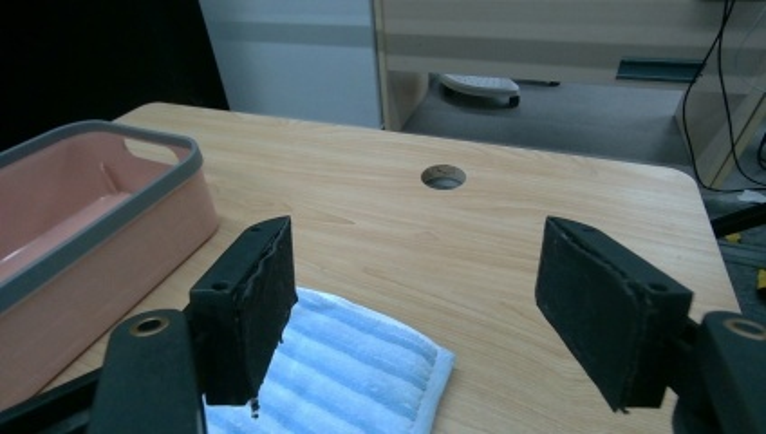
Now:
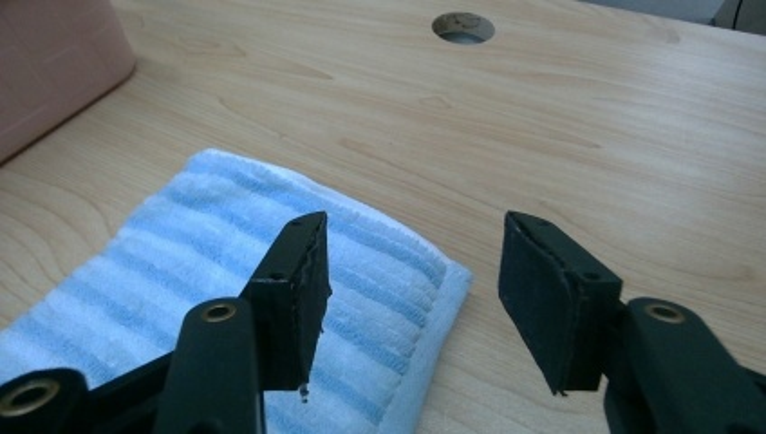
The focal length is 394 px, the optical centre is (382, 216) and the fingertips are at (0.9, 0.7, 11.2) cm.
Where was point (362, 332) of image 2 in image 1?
[387, 396]
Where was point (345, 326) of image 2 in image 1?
[376, 393]
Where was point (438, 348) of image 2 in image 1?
[436, 403]
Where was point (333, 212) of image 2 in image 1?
[364, 320]
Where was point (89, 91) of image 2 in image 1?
[192, 245]
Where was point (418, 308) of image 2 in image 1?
[420, 378]
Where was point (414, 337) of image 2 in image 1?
[419, 396]
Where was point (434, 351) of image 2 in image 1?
[433, 405]
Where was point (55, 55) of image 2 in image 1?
[178, 227]
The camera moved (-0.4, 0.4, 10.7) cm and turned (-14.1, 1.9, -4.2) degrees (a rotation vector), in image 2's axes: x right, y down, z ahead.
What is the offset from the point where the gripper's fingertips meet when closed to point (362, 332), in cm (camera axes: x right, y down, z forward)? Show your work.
Same point in image 1: (387, 396)
Lens distortion: small
Without the rotation = (387, 396) rotated by (14.1, -1.9, 4.2) degrees = (365, 288)
Shift in y = 288 − 332 = -44 px
Pixels from centre = 288 − 216 = 72 px
Depth = (focal length × move down − pixels from centre × move ahead) ÷ shift = (394 × 0.4 − 72 × 10.7) ÷ (-44) = (157.6 − 770.4) ÷ (-44) = -612.8 ÷ (-44) = 13.9 cm
Right of the camera = (x − centre x) × depth ÷ focal length = (362 − 382) × 13.9 ÷ 394 = -0.7 cm
Down from the camera = (y − centre y) × depth ÷ focal length = (332 − 216) × 13.9 ÷ 394 = 4.1 cm
Offset = (right, down, depth) − fingertips = (-0.7, 4.1, 13.9) − (0.9, 0.7, 11.2) = (-1.6, 3.4, 2.7) cm
Between the fingers? no
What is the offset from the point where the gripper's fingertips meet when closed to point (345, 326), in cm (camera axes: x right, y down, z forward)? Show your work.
Same point in image 1: (376, 393)
Lens distortion: small
Without the rotation = (376, 393) rotated by (14.1, -1.9, 4.2) degrees = (355, 285)
Shift in y = 285 − 326 = -41 px
Pixels from centre = 285 − 216 = 69 px
Depth = (focal length × move down − pixels from centre × move ahead) ÷ shift = (394 × 0.4 − 69 × 10.7) ÷ (-41) = (157.6 − 738.3) ÷ (-41) = -580.7 ÷ (-41) = 14.2 cm
Right of the camera = (x − centre x) × depth ÷ focal length = (345 − 382) × 14.2 ÷ 394 = -1.3 cm
Down from the camera = (y − centre y) × depth ÷ focal length = (326 − 216) × 14.2 ÷ 394 = 4.0 cm
Offset = (right, down, depth) − fingertips = (-1.3, 4.0, 14.2) − (0.9, 0.7, 11.2) = (-2.2, 3.3, 3.0) cm
Between the fingers? no
